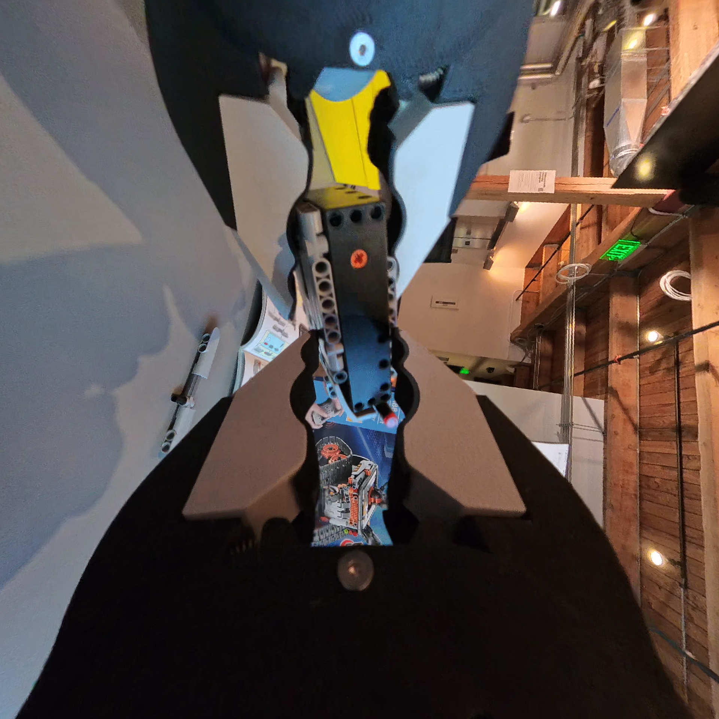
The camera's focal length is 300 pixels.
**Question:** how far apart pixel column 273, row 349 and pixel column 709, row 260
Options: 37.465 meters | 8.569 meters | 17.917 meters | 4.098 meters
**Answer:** 4.098 meters

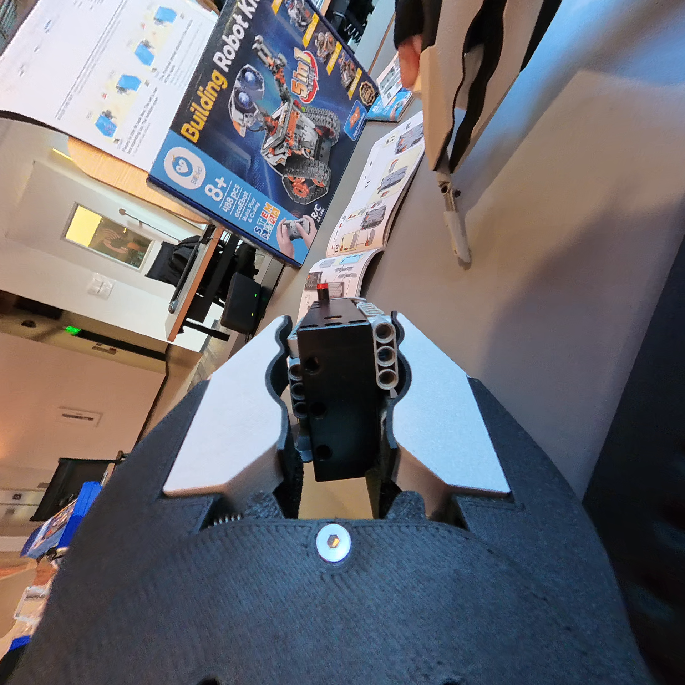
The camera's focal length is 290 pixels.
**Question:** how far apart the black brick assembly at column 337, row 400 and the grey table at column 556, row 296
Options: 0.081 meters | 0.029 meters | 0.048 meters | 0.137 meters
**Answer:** 0.137 meters

